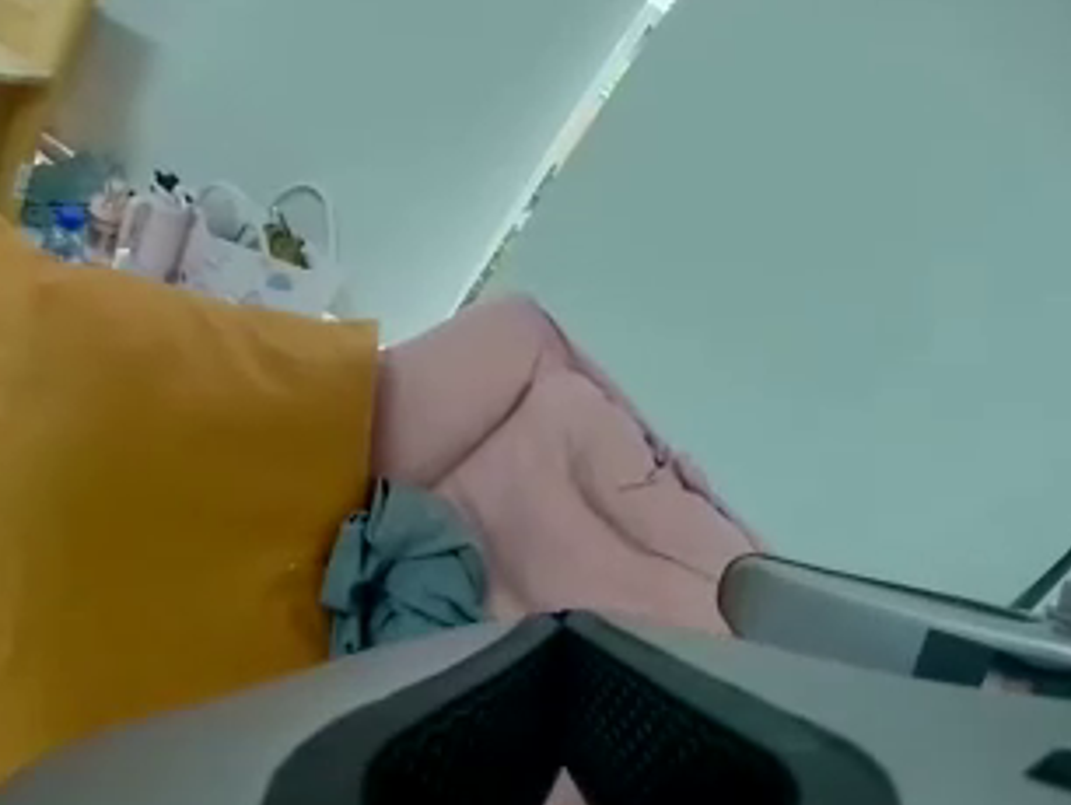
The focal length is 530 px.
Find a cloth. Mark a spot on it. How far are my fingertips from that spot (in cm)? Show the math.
Where the fingertips would meet: pixel (579, 609), depth ≈ 11.0 cm
Cloth: pixel (404, 575), depth ≈ 45.6 cm
Ahead = object depth - fingertip depth = 45.6 - 11.0 = 34.6 cm
Right of the fingertips ≈ -13.5 cm
Down from the fingertips ≈ 13.8 cm
Straight-line distance = sqrt(ahead^2 + right^2 + down^2) = sqrt(34.6^2 + (-13.5)^2 + 13.8^2) = 39.6 cm
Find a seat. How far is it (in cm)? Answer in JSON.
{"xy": [558, 435], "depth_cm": 59.3}
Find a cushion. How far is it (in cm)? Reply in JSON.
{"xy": [138, 498], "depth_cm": 31.2}
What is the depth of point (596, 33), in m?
0.829
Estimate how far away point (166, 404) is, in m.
0.336
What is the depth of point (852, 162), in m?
0.845
